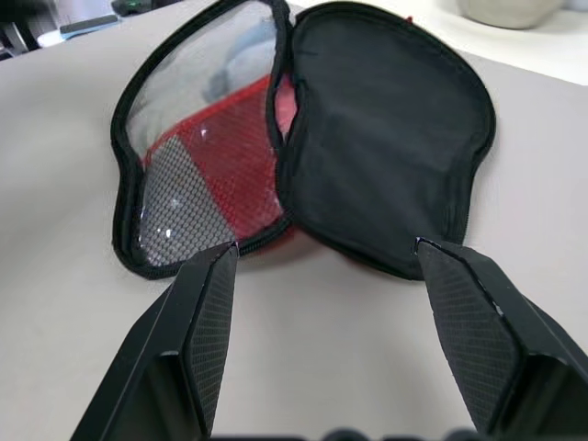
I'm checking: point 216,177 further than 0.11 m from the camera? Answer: Yep
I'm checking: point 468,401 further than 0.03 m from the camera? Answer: Yep
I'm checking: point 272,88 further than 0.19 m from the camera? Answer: Yep
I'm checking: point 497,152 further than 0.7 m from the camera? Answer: Nope
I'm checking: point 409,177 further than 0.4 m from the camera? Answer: Nope
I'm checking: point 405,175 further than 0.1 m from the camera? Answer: Yep
